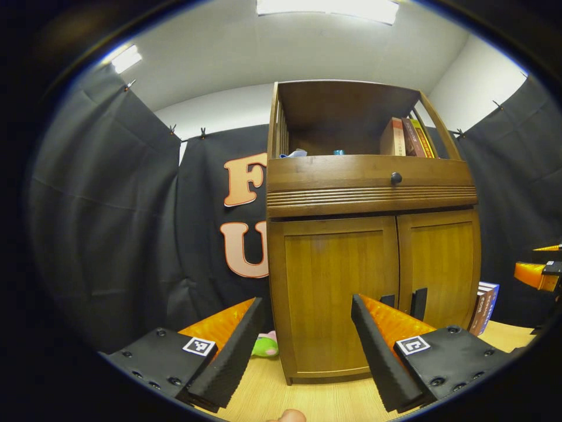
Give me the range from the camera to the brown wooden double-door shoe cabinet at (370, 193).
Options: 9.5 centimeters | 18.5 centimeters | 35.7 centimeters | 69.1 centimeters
35.7 centimeters
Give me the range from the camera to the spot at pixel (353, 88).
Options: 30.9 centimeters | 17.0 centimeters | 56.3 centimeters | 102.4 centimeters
56.3 centimeters
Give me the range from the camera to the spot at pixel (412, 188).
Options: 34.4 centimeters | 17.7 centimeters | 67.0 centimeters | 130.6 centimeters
34.4 centimeters
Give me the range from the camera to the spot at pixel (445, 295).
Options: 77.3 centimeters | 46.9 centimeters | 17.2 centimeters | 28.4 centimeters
28.4 centimeters
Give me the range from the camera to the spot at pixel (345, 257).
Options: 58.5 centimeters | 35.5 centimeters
35.5 centimeters
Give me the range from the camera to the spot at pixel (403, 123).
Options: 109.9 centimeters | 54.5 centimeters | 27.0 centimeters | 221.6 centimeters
54.5 centimeters
